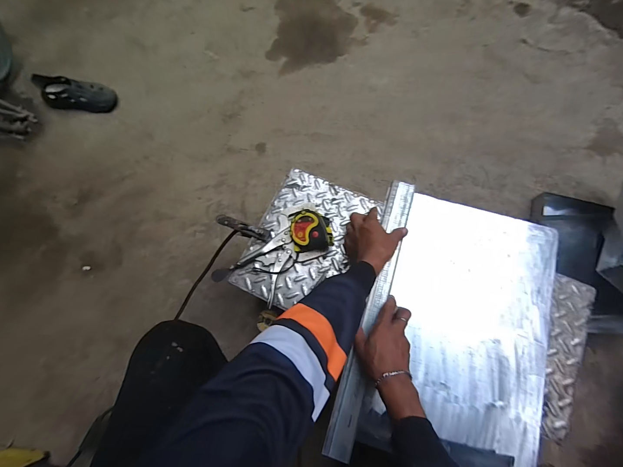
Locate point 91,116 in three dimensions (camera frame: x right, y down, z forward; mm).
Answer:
(-828, -440, 1027)

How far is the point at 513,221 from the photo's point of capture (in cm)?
56.9

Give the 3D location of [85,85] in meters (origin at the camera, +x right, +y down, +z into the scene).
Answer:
(-0.867, -0.570, 1.046)

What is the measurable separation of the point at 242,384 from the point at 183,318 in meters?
0.543

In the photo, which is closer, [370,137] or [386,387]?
[386,387]

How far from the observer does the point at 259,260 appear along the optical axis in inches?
22.63

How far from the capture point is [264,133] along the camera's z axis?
1.023 m

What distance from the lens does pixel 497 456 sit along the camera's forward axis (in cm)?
47.4

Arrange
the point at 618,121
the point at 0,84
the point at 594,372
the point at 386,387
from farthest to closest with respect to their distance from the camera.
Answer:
the point at 0,84 > the point at 618,121 > the point at 594,372 > the point at 386,387

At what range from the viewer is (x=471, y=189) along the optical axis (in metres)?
0.939

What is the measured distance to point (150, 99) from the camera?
1.069 m

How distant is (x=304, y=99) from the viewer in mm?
1053

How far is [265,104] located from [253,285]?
774 millimetres

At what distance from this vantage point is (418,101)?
1026 millimetres

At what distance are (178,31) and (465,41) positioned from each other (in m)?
1.210

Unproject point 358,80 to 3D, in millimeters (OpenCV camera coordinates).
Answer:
(186, -611, 1084)

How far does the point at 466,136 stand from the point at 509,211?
0.998ft

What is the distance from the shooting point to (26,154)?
39.61 inches

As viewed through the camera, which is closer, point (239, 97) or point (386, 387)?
point (386, 387)

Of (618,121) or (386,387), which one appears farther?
(618,121)

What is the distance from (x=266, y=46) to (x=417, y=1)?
0.693 metres

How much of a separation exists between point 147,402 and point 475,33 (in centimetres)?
159.9

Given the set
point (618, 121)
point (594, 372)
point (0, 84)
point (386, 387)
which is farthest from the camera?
point (0, 84)
